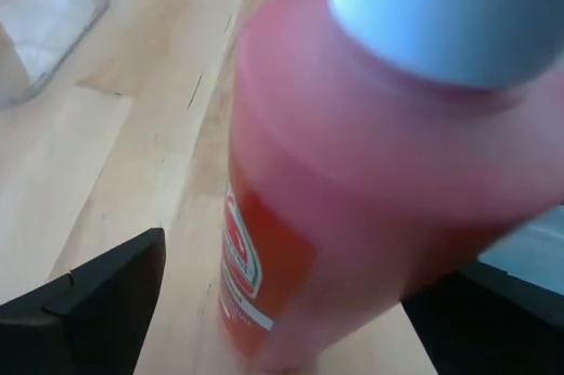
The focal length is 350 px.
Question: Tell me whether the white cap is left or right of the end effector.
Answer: right

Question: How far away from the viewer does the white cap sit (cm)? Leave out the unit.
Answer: 3.9

